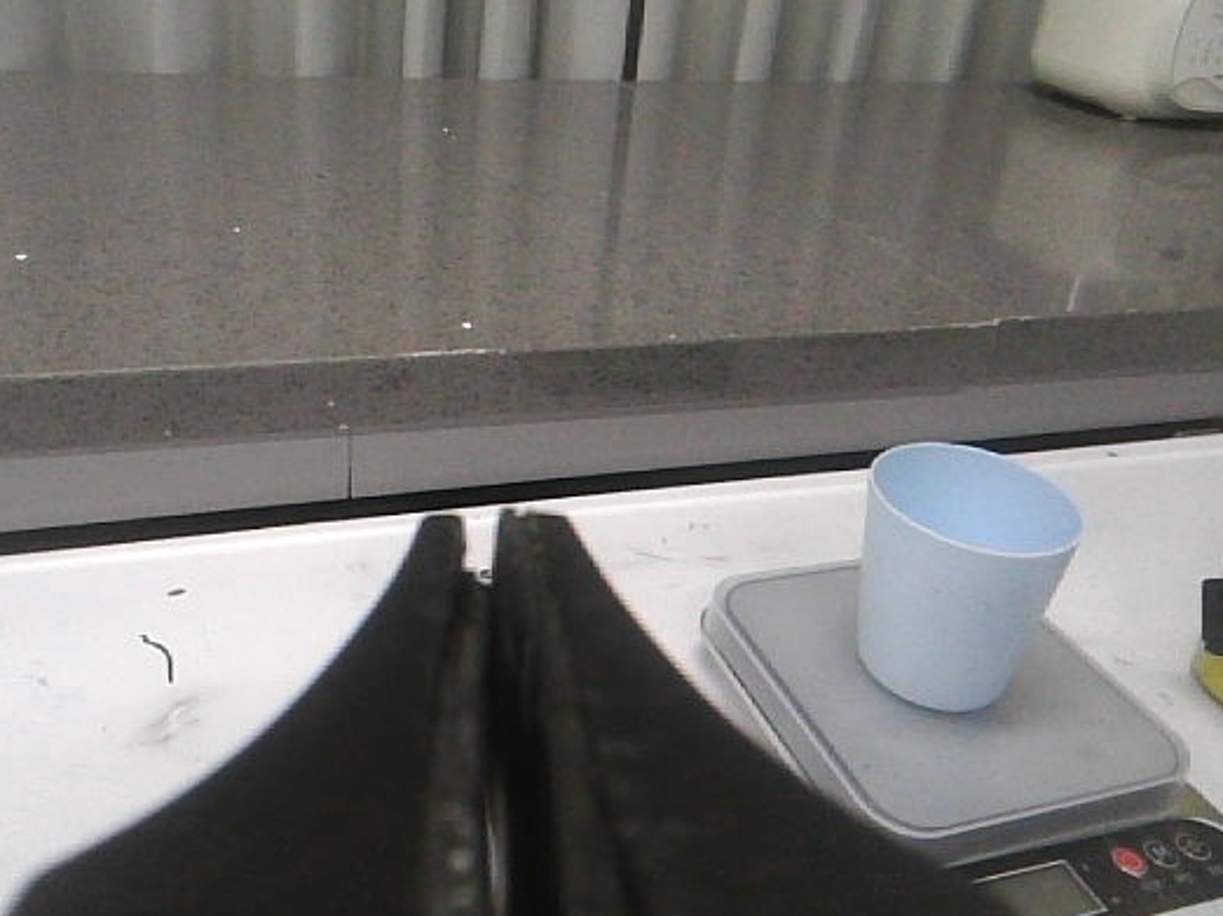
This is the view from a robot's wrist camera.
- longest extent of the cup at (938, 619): 4 inches
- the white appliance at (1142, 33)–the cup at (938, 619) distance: 37 inches
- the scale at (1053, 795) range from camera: 16 inches
